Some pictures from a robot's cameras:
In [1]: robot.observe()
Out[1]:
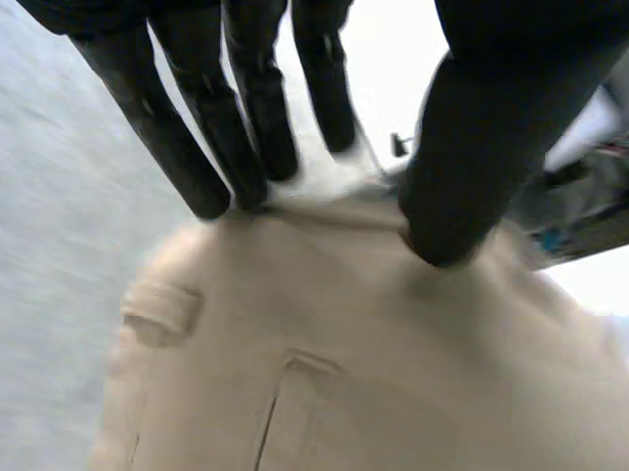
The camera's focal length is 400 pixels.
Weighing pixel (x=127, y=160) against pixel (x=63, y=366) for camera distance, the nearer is pixel (x=63, y=366).
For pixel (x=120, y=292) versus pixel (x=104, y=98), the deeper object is pixel (x=104, y=98).
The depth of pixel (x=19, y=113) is 65 cm.
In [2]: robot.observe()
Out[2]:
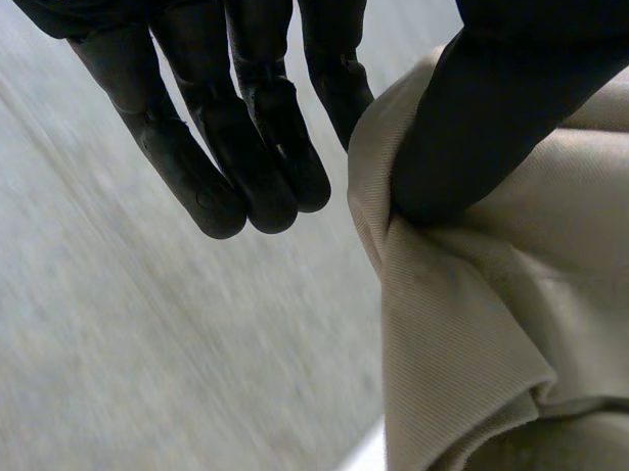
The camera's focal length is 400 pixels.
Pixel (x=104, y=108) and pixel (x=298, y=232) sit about 39 cm from each other.
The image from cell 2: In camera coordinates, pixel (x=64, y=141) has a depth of 62 cm.
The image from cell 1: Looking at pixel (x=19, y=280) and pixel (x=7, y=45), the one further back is pixel (x=7, y=45).
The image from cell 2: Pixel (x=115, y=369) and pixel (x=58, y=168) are 32 cm apart.
